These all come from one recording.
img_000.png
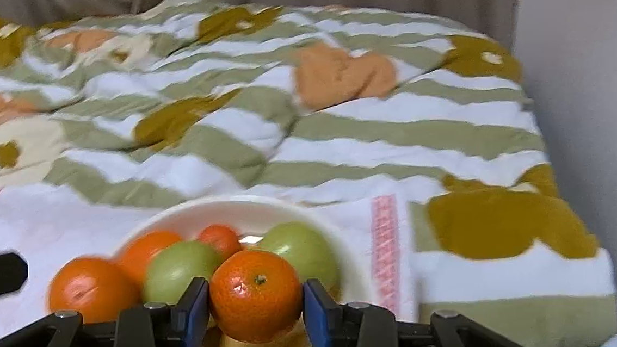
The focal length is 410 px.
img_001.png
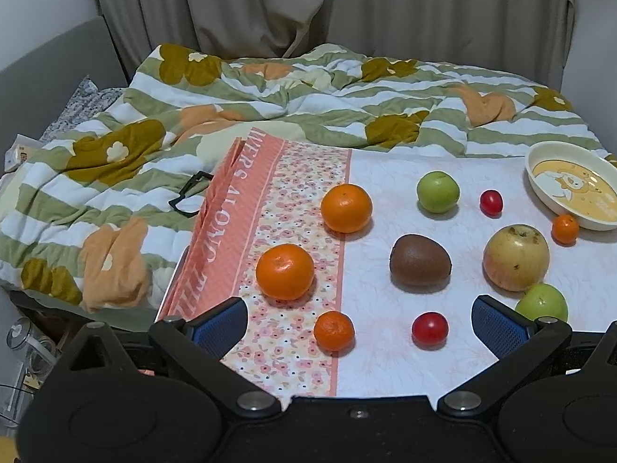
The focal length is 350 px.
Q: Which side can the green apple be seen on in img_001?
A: right
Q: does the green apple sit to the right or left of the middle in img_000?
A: left
